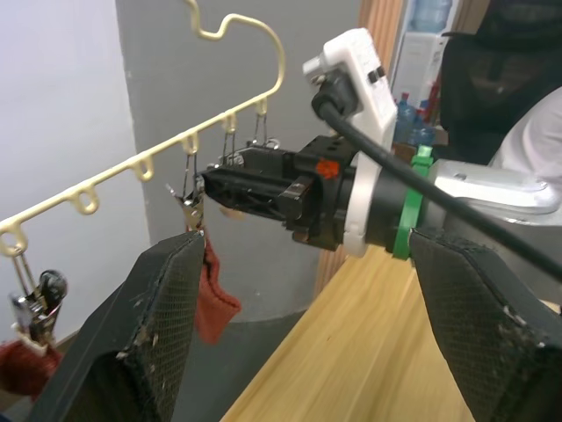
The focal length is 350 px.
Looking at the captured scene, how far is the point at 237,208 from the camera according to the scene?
195 mm

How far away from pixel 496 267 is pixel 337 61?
0.121 meters

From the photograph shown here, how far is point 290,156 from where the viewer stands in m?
0.199

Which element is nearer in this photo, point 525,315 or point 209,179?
point 525,315

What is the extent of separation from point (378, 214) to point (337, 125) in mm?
60

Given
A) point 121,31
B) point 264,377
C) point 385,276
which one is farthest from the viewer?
point 121,31

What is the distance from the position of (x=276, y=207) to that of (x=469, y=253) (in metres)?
0.112

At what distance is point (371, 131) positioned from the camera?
0.170 m

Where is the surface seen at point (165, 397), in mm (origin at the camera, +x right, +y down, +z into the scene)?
(-23, 37, 68)

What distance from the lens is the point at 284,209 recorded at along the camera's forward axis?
0.168 metres

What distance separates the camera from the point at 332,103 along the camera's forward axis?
15.0cm

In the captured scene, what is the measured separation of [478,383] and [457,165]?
13.9cm

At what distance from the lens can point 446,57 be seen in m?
1.033

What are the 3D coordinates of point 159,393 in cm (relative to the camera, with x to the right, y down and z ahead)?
(-2.3, 3.5, 6.5)

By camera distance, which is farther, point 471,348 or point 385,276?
point 385,276

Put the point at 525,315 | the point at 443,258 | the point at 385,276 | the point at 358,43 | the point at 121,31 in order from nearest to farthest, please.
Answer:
the point at 525,315 < the point at 443,258 < the point at 358,43 < the point at 385,276 < the point at 121,31

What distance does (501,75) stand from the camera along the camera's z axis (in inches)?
39.16

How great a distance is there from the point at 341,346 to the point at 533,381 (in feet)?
1.171

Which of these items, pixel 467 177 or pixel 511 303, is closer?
pixel 511 303

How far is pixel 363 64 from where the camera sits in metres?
0.162

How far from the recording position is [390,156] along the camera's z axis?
130 millimetres

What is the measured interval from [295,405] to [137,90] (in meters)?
0.857

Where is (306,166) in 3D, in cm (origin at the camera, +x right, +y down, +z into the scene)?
(1.3, -2.3, 18.5)
